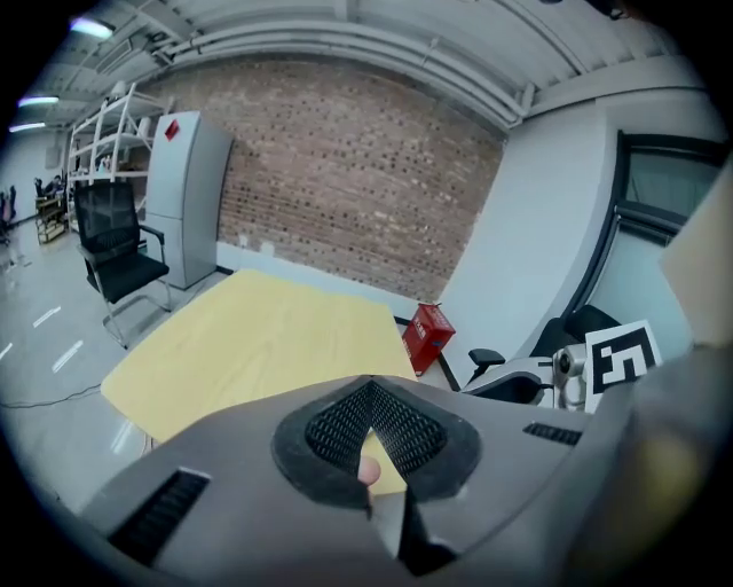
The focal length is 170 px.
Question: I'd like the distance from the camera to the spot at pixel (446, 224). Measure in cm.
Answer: Around 159.3 cm.

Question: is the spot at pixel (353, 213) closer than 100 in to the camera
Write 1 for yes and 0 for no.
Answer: 1

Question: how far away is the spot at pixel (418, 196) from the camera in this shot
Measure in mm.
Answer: That's 1472 mm.

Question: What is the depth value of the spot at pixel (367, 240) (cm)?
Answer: About 163.4 cm from the camera.

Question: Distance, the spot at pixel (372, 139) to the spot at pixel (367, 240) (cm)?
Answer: Close to 93.3 cm.

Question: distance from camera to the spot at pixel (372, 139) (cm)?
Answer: Approximately 123.1 cm.

